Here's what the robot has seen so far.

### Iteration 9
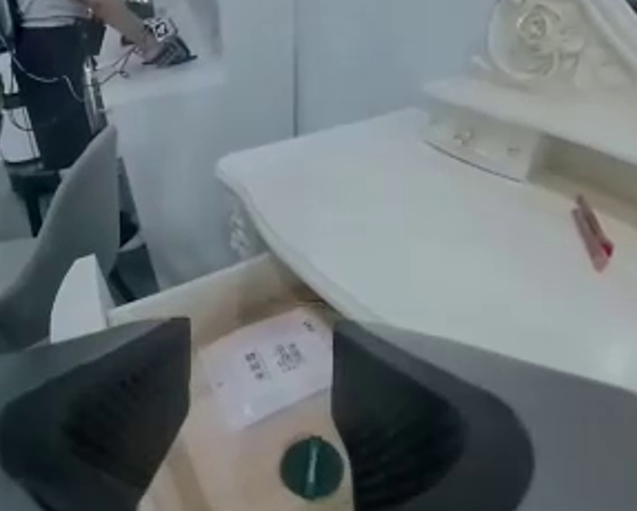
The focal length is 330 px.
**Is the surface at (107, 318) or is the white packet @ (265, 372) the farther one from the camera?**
The white packet @ (265, 372).

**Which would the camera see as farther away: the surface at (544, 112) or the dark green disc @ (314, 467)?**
The surface at (544, 112).

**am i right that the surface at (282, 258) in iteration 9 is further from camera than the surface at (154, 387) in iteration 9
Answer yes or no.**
Yes.

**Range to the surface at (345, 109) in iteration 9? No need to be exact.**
Approx. 0.87 metres.


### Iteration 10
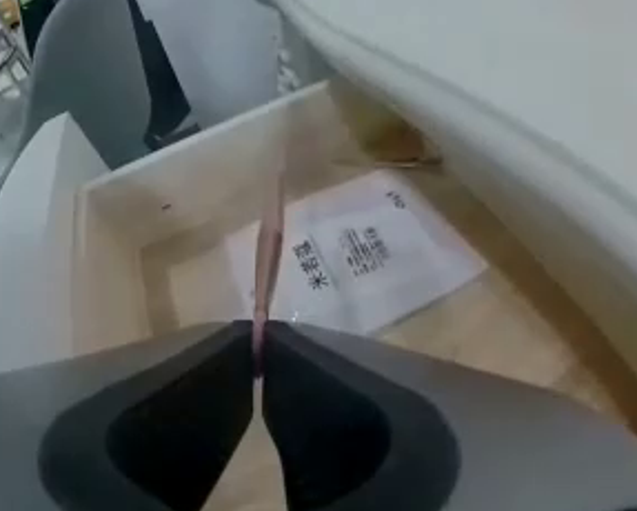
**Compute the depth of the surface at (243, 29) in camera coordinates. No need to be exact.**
Approx. 0.71 metres.

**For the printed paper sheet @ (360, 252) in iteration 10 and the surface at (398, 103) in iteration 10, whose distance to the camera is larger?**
The printed paper sheet @ (360, 252) in iteration 10.


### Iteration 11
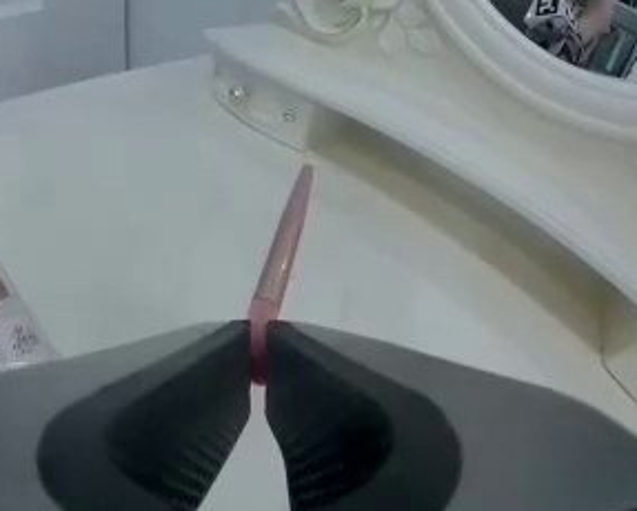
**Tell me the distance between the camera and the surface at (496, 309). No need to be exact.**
Approx. 0.30 metres.

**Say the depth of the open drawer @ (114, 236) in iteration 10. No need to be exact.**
Approx. 0.21 metres.

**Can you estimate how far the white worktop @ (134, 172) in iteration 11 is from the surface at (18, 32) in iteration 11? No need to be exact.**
Approx. 0.73 metres.

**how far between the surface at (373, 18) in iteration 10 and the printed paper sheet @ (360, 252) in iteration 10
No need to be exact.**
Approx. 0.15 metres.

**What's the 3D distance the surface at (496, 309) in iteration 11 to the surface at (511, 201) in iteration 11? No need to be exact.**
Approx. 0.10 metres.

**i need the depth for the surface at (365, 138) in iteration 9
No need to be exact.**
Approx. 0.53 metres.

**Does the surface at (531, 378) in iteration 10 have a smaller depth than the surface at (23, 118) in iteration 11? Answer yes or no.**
Yes.

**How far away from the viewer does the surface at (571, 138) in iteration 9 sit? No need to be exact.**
Approx. 0.33 metres.

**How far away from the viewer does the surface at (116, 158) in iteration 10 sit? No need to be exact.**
Approx. 0.42 metres.

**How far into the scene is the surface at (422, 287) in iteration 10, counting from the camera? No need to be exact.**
Approx. 0.22 metres.

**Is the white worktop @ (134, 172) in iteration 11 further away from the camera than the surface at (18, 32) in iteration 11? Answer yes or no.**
No.

